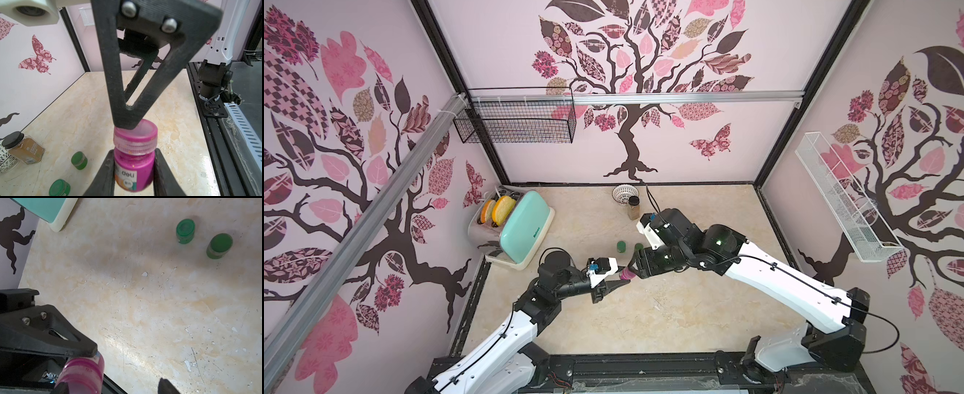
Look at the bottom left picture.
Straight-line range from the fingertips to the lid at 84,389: 2 cm.
